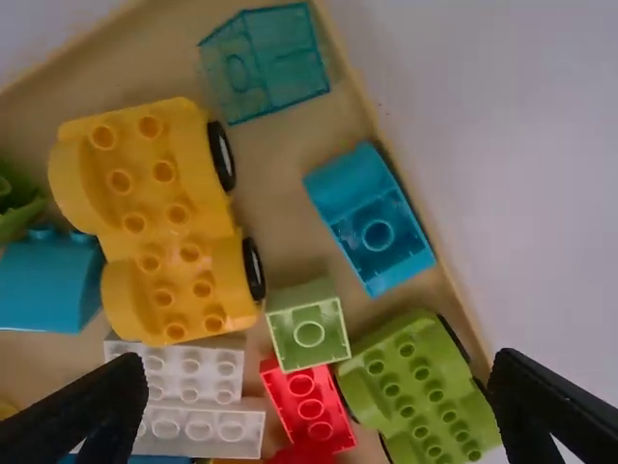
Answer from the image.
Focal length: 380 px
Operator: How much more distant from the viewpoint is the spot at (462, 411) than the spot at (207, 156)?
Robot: 0.056 m
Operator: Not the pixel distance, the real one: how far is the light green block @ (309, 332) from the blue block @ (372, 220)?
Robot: 0.057 m
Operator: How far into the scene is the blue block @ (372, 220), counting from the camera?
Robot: 0.153 m
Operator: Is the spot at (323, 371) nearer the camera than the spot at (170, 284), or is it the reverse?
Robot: the spot at (170, 284)
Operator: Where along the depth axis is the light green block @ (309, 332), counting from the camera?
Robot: 0.169 m
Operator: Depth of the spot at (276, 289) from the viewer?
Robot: 0.178 m
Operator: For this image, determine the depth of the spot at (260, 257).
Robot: 0.173 m
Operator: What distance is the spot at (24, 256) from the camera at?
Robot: 0.145 m
